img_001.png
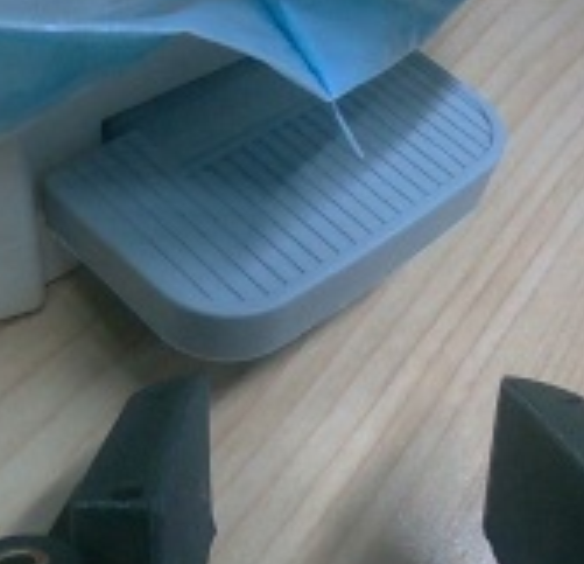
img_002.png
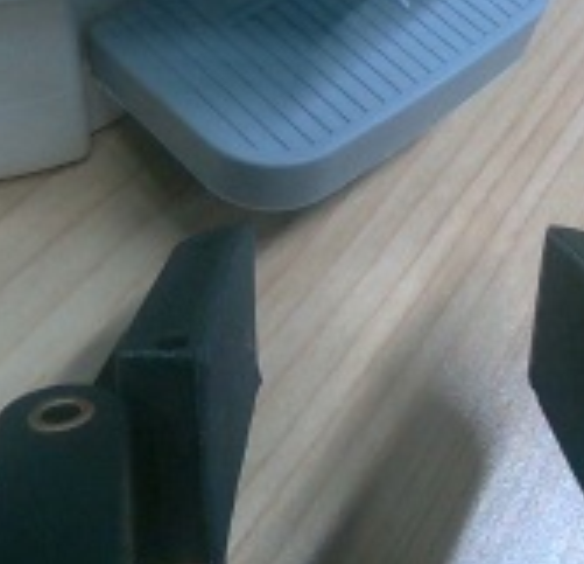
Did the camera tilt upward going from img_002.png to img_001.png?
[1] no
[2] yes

2

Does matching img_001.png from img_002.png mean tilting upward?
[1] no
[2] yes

2

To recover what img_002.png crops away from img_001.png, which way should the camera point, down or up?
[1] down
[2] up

2

